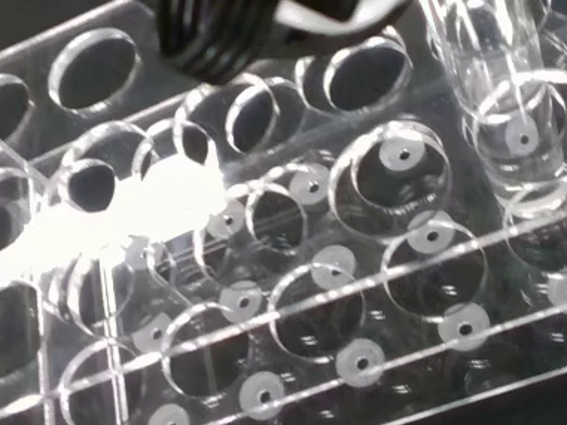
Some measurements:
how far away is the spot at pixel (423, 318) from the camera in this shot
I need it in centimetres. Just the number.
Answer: 20.4
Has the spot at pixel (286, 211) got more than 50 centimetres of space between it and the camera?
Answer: nope
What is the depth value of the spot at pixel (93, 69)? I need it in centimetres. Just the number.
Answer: 28.1
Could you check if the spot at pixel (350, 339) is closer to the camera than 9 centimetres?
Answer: nope
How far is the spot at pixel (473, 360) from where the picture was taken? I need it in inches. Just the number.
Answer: 7.8
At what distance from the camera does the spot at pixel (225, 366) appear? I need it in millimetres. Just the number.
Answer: 216
